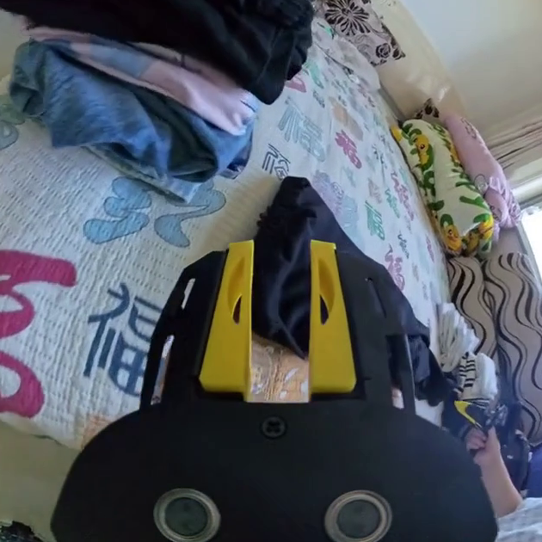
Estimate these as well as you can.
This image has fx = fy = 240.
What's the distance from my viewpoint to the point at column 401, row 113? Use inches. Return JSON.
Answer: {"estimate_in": 75.0}
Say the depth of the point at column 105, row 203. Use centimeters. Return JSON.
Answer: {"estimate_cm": 23.4}
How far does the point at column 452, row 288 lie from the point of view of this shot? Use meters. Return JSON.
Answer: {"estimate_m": 1.340}
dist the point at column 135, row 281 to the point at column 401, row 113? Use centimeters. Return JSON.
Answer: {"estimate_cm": 273.7}
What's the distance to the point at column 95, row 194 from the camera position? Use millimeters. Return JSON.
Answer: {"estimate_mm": 227}
